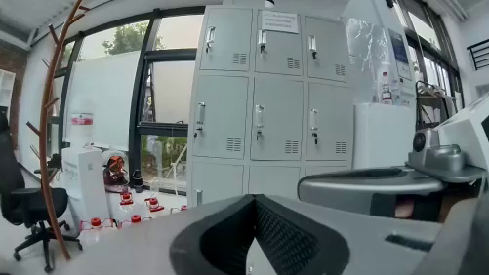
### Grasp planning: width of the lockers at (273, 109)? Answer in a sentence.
That'd be about 25.8 centimeters.

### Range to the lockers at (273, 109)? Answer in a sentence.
It's 73.3 centimeters away.

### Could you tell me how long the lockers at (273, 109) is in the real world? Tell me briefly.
Roughly 43.4 centimeters.

